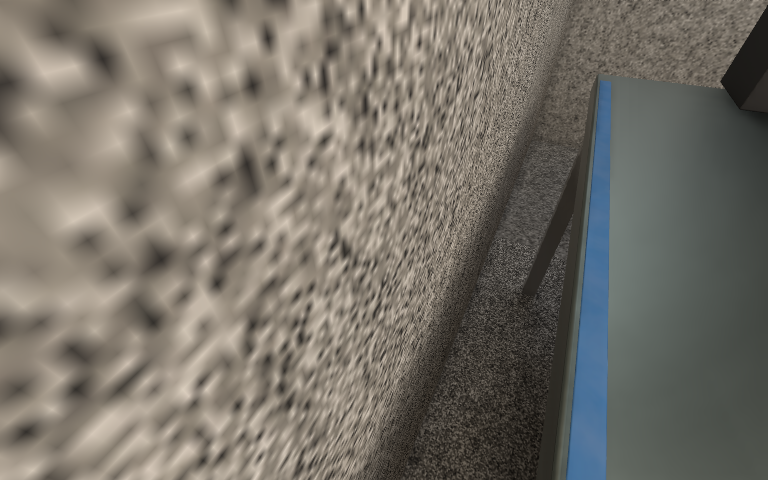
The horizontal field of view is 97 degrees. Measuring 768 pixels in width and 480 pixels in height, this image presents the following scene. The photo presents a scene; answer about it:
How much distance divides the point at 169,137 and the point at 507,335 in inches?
51.08

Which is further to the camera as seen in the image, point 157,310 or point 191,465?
point 191,465

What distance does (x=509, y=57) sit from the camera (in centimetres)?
46.2

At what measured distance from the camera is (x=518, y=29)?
0.461 metres

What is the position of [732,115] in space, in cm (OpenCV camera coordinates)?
(71.6, -25.6, 70.1)

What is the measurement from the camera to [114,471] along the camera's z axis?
0.291 feet

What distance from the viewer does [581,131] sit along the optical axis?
2184mm

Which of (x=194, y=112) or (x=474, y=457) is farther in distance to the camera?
(x=474, y=457)

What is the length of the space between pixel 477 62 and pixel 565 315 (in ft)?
0.882

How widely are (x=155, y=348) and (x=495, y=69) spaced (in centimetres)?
42.7

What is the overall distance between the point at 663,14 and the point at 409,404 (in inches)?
88.39

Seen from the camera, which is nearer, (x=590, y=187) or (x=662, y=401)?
(x=662, y=401)

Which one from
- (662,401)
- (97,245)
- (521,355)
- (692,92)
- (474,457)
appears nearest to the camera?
(97,245)

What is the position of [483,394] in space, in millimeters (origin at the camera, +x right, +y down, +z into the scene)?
(311, 483, 1066)

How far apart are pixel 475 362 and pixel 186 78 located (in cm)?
121.1

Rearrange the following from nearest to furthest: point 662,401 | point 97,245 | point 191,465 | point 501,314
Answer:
point 97,245, point 191,465, point 662,401, point 501,314

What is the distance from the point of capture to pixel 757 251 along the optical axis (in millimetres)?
406

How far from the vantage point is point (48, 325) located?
6.5cm

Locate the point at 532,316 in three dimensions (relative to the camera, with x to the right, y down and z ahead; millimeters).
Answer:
(557, 287, 1280)

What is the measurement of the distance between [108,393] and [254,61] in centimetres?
8.9

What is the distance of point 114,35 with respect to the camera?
6.1 cm

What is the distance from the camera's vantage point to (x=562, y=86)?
6.830 ft

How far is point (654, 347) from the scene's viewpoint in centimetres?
31.4
